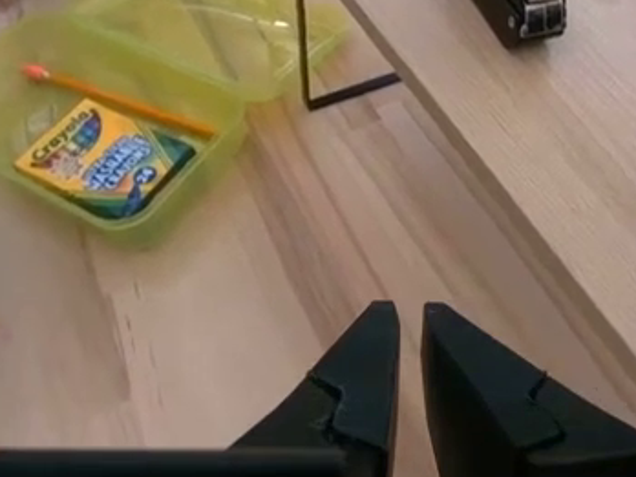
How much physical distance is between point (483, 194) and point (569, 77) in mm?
153

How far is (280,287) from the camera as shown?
1.246 ft

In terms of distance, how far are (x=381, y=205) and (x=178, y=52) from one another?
23.3cm

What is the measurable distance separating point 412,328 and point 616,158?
0.166m

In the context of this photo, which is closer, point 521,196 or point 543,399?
point 543,399

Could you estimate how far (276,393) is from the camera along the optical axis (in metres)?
0.343

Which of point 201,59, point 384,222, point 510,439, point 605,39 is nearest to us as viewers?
point 510,439

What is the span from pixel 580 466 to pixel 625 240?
0.200 meters

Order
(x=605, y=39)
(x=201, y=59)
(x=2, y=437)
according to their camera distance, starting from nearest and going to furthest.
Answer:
(x=605, y=39) < (x=2, y=437) < (x=201, y=59)

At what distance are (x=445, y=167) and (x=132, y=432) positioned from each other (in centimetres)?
27.0

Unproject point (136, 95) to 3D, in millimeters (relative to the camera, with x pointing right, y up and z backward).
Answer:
(-139, 111, -465)

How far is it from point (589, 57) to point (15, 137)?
1.317ft

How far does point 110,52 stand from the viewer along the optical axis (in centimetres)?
47.8

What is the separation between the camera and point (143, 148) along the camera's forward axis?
0.410 metres

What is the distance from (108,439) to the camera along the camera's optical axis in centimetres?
33.4

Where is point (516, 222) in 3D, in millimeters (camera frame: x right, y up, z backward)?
(84, 7, -242)

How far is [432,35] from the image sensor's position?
297 mm

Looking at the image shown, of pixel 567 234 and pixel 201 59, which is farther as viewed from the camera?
pixel 201 59

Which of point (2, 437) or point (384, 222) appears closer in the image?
point (2, 437)

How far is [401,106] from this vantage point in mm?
465

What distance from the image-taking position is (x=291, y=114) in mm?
463

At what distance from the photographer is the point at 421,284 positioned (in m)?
0.378

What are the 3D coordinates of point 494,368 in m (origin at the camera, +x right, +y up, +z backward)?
(0.023, -0.017, -0.076)
